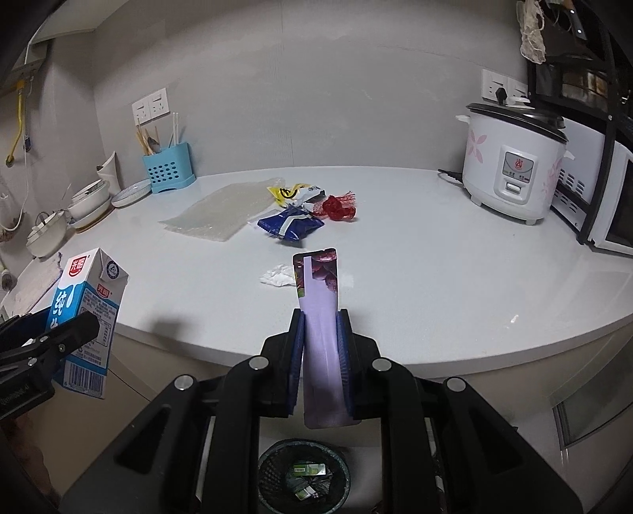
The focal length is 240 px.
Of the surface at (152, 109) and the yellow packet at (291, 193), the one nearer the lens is the yellow packet at (291, 193).
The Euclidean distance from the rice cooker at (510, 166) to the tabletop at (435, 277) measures 11 inches.
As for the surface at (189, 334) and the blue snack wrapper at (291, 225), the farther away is the blue snack wrapper at (291, 225).
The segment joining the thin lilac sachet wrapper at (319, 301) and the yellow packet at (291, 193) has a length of 14 inches.
